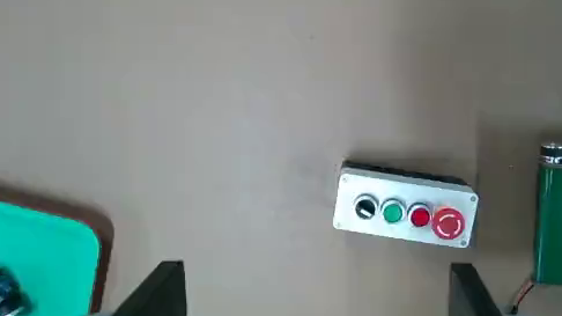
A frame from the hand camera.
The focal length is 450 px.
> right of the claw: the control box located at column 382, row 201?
yep
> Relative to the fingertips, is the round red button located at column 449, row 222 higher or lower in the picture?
The round red button located at column 449, row 222 is higher in the picture.
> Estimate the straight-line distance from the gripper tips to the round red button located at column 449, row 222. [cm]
About 39.9 cm.
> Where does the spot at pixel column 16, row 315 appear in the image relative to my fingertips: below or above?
In the image, the spot at pixel column 16, row 315 is below the fingertips.
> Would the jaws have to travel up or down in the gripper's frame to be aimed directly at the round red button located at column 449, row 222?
Move the gripper down.
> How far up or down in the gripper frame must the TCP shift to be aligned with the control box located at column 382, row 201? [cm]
The gripper should go 9.2 cm down.
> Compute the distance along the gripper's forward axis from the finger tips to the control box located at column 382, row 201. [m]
About 0.381 m, forward only.
